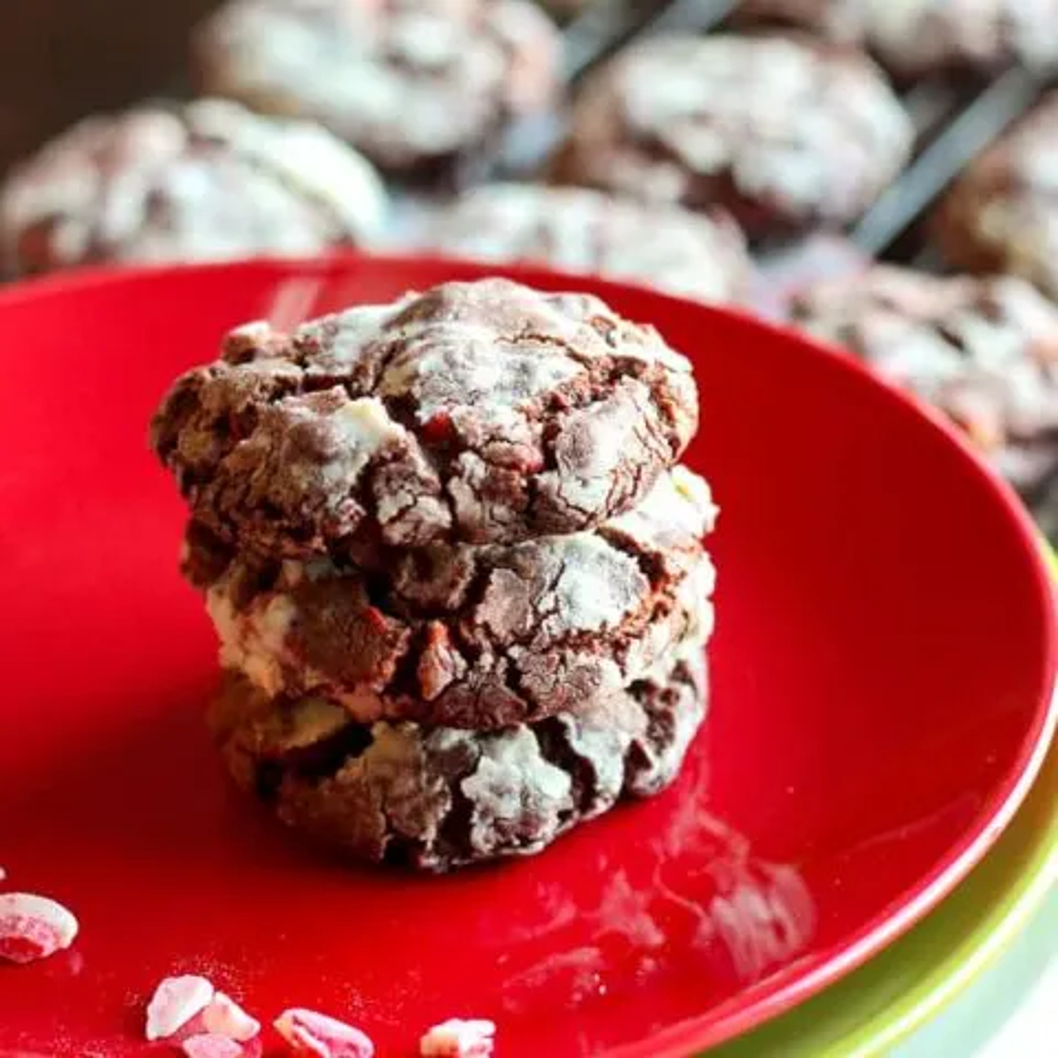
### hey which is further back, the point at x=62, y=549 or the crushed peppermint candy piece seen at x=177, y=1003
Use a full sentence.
Of the point at x=62, y=549 and the crushed peppermint candy piece seen at x=177, y=1003, the more distant from the viewpoint is the point at x=62, y=549.

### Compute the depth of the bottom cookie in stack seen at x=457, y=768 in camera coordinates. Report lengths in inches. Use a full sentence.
Looking through the camera, the bottom cookie in stack seen at x=457, y=768 is about 14.7 in away.

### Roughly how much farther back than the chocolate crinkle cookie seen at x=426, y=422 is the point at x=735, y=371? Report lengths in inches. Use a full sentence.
Behind the chocolate crinkle cookie seen at x=426, y=422, at a greater camera distance, sits the point at x=735, y=371, by 4.0 in.

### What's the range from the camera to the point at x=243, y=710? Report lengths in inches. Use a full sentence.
The camera sees the point at x=243, y=710 at a depth of 15.4 in.

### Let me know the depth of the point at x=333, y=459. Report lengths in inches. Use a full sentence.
From where the picture was taken, the point at x=333, y=459 is about 13.9 in away.

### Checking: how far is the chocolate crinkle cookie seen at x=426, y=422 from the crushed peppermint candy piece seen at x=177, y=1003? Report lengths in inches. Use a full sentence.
The real-world distance between the chocolate crinkle cookie seen at x=426, y=422 and the crushed peppermint candy piece seen at x=177, y=1003 is approximately 2.8 in.

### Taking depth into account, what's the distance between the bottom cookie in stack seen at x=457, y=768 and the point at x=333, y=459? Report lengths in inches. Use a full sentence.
A straight line from the bottom cookie in stack seen at x=457, y=768 to the point at x=333, y=459 would be 1.8 in long.

